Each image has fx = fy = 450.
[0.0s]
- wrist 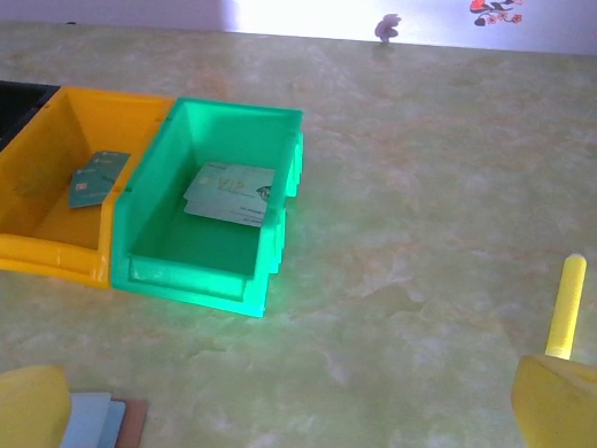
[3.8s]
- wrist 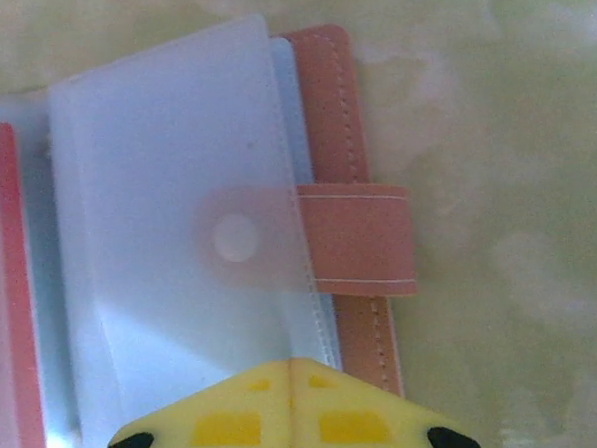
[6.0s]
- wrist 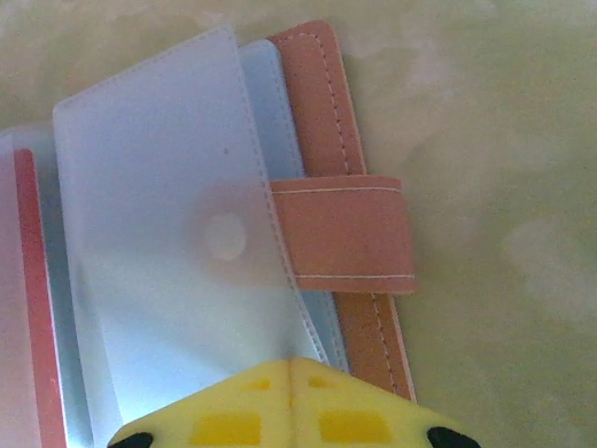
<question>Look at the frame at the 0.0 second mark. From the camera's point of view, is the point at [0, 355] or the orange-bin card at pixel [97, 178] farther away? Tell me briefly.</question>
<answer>the orange-bin card at pixel [97, 178]</answer>
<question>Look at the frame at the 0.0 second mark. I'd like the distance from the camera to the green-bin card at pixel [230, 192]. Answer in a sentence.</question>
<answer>It's about 425 mm away.</answer>
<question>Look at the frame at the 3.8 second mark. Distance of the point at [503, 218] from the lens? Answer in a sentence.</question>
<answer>It's about 98 mm away.</answer>
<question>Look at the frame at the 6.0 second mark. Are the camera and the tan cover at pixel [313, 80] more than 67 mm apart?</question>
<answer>yes</answer>
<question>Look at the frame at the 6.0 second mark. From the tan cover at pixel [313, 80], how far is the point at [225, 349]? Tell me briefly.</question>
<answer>Roughly 60 mm.</answer>
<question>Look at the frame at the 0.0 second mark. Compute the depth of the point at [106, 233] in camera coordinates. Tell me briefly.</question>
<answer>329 mm from the camera.</answer>
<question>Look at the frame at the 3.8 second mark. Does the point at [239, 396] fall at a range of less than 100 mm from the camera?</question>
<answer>yes</answer>
